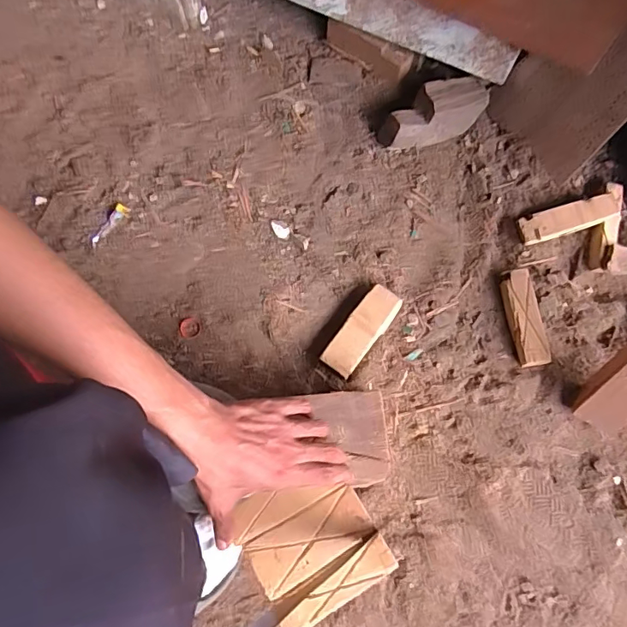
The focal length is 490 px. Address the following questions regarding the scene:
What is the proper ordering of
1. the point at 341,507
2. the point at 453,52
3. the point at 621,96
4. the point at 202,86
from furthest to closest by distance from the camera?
1. the point at 202,86
2. the point at 453,52
3. the point at 621,96
4. the point at 341,507

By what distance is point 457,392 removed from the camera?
631mm

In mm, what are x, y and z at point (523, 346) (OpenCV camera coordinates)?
(266, 42, 623)

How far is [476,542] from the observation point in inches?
23.12

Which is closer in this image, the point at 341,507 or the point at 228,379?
the point at 341,507

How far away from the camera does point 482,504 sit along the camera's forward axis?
0.590 m

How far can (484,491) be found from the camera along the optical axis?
592 millimetres

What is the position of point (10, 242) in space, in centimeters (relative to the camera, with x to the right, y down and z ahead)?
(-18.1, -4.2, 29.5)

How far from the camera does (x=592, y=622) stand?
564 millimetres

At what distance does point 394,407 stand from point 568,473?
22.5 centimetres

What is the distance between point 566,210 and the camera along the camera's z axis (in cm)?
65.7

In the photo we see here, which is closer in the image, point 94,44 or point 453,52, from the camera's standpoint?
point 453,52

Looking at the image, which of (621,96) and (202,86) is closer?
(621,96)

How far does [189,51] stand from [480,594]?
0.822 meters

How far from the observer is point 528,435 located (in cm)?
61.7

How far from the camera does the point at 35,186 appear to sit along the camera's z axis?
2.225ft

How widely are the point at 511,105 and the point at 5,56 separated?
0.724m

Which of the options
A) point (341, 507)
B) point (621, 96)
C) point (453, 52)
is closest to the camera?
point (341, 507)

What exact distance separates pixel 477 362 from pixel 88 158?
0.599m

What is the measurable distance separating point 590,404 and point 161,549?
555 mm

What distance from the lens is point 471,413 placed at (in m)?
0.625

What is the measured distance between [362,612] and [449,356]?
1.057ft

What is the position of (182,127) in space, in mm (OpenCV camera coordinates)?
(-188, -269, 711)
